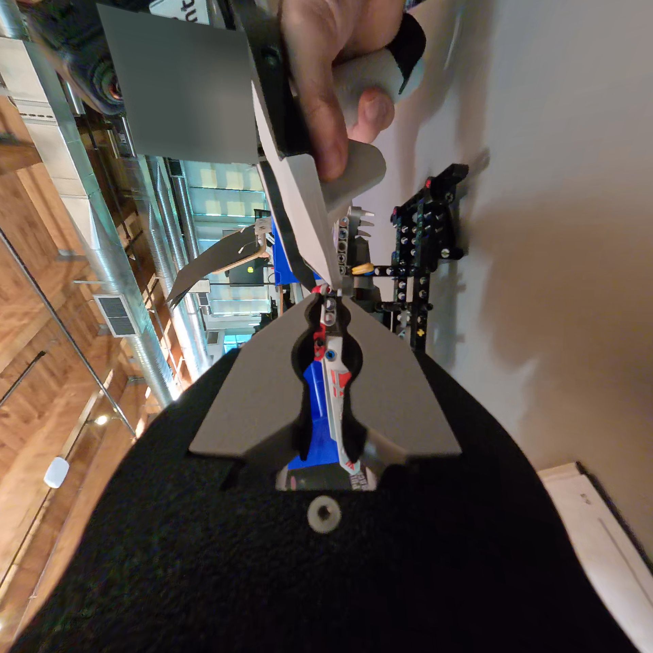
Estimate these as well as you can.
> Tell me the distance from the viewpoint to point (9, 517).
2479 mm, roughly.
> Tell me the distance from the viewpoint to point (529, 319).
127 mm, roughly.
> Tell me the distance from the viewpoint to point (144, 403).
4873 mm, roughly.
